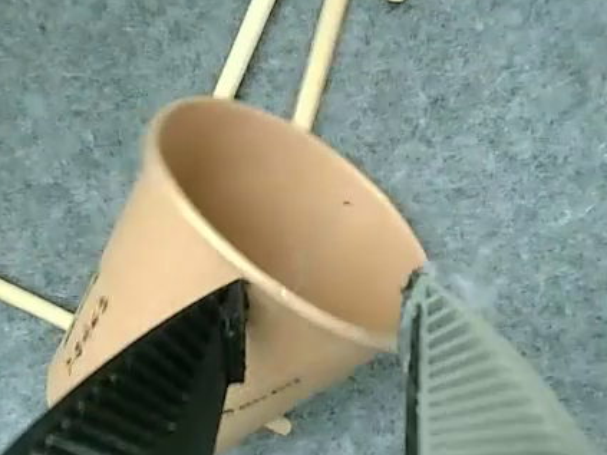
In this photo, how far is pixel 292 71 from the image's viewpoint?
17.0cm

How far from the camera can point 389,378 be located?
212 millimetres

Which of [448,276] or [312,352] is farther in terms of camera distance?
[448,276]

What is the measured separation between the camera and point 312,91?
0.557 ft

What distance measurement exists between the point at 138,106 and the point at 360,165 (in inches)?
2.49

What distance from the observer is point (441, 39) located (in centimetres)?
16.8

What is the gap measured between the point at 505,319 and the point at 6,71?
0.161m

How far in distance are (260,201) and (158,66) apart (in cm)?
4.6

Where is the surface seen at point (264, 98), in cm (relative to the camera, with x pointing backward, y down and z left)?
(-17.3, -3.5, 1.0)

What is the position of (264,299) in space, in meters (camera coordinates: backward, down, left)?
(-0.138, 0.015, 0.008)

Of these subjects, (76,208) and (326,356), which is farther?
(76,208)

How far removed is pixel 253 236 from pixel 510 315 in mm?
82

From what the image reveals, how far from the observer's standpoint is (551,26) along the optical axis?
16.7 centimetres

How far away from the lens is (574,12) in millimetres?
166

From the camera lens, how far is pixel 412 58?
0.557ft

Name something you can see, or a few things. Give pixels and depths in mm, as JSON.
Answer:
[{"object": "tipped paper cup", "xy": [234, 197], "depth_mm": 178}, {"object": "fallen cup", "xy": [234, 261], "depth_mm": 135}]

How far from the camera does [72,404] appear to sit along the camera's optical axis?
0.093 meters

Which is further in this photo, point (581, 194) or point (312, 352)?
point (581, 194)
